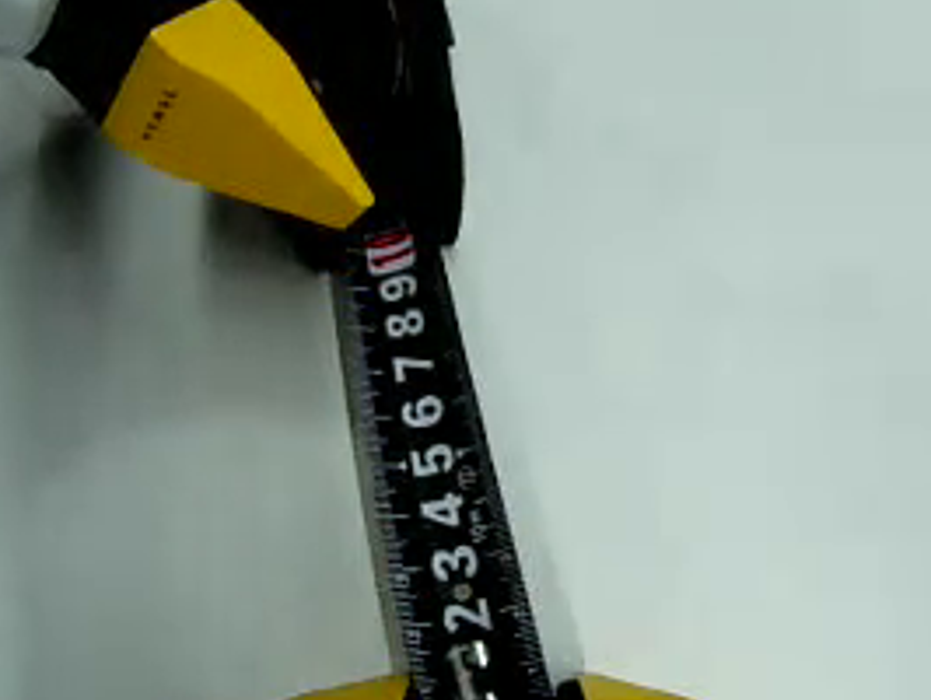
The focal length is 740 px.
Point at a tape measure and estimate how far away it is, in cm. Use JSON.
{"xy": [453, 579], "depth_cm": 11.5}
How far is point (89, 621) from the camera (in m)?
0.135
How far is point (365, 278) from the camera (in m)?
0.154
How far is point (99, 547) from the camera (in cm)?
14.3
